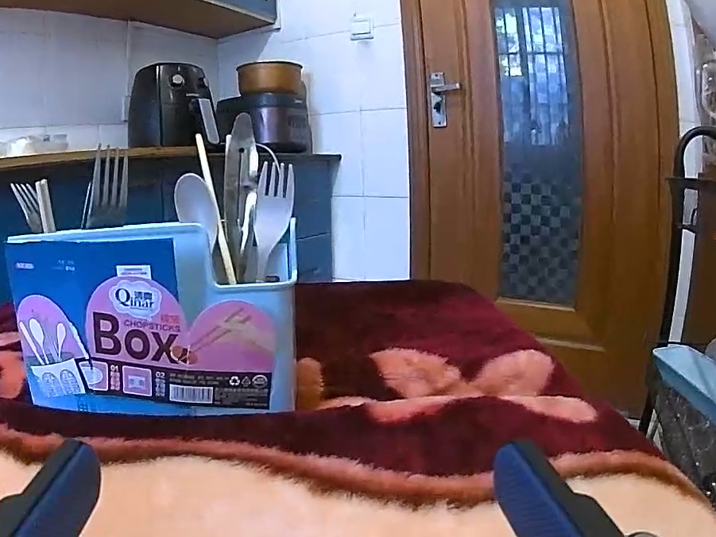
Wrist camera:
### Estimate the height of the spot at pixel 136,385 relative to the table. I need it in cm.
Approximately 1.8cm.

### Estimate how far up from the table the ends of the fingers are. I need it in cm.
Approximately 6.9cm.

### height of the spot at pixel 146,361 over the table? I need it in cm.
Approximately 3.5cm.

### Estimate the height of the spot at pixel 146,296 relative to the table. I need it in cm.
Approximately 7.5cm.

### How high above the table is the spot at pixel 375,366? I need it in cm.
Approximately 0.0cm.

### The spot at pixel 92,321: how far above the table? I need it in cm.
Approximately 6.1cm.

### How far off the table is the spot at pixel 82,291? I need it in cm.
Approximately 7.9cm.

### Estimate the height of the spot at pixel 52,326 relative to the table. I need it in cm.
Approximately 5.7cm.

